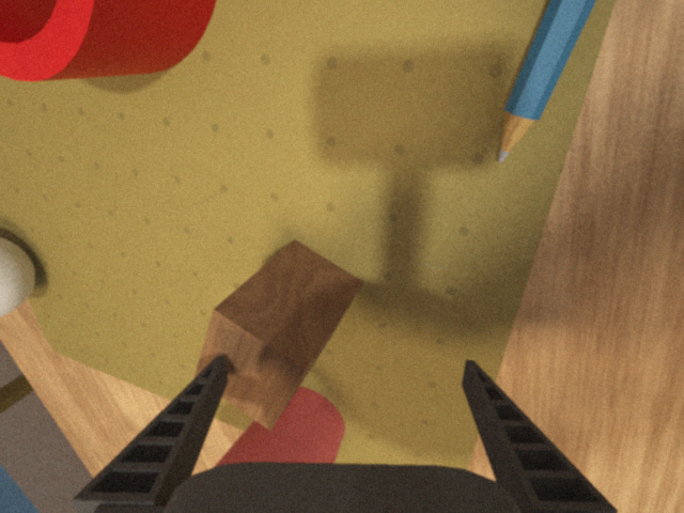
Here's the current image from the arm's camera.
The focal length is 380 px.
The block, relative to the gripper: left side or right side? Left
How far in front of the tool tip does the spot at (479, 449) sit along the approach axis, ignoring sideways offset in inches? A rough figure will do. 1 inch
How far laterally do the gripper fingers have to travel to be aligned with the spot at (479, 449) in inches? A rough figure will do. Right by 3 inches
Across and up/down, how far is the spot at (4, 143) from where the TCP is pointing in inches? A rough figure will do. Left by 8 inches, then up by 2 inches
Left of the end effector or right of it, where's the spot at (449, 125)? Right
